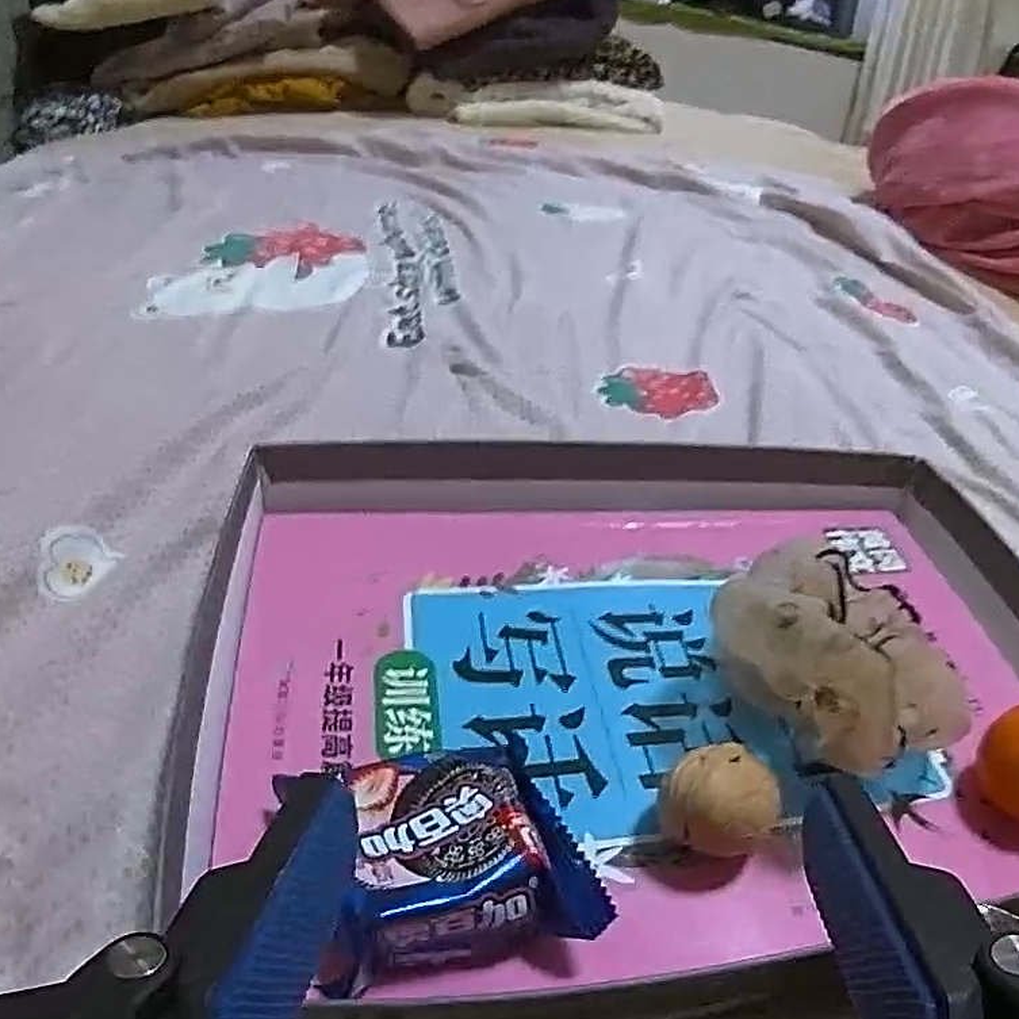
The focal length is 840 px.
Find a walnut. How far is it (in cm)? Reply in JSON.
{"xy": [720, 797], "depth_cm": 20.6}
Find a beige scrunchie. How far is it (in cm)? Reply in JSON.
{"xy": [839, 659], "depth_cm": 21.7}
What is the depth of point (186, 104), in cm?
97.1
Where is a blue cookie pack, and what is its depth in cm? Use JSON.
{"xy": [467, 869], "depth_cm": 17.9}
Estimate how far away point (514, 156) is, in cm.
78.6
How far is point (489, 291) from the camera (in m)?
0.518
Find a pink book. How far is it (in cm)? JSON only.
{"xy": [332, 619], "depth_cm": 28.0}
